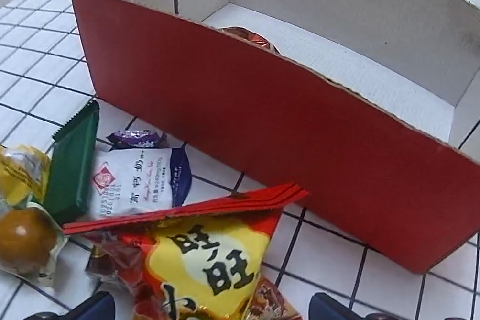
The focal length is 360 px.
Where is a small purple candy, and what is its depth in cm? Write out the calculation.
Position in the image: (132, 138)
Edges: (107, 140), (166, 138)
Size in pixels = √((166 - 107)² + (140 - 138)²) = 59 px
Physical size ≈ 4.0 cm
Distance from the camera = focal length × physical size / size in pixels = 360 × 4.0 / 59 = 24.4 cm
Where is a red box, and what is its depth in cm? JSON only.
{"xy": [297, 137], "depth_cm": 17.8}
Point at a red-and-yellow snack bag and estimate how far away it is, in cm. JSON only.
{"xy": [207, 265], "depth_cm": 13.9}
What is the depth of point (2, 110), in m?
0.272
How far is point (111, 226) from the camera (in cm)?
14.9
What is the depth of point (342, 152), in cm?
16.6
